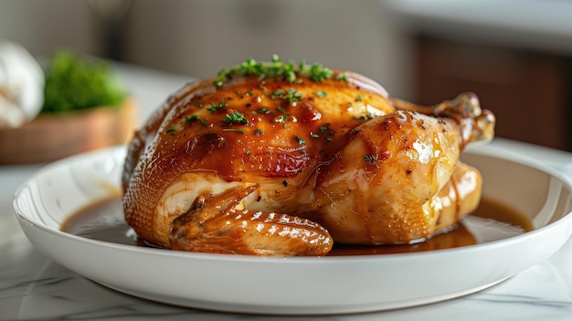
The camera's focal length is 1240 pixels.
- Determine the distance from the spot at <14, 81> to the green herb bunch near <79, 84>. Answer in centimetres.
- 10.2 cm
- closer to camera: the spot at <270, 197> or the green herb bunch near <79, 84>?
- the spot at <270, 197>
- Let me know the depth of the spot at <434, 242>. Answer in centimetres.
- 74.4 cm
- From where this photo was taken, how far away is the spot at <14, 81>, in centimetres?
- 101.8 cm
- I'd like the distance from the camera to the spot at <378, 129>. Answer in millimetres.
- 705 mm
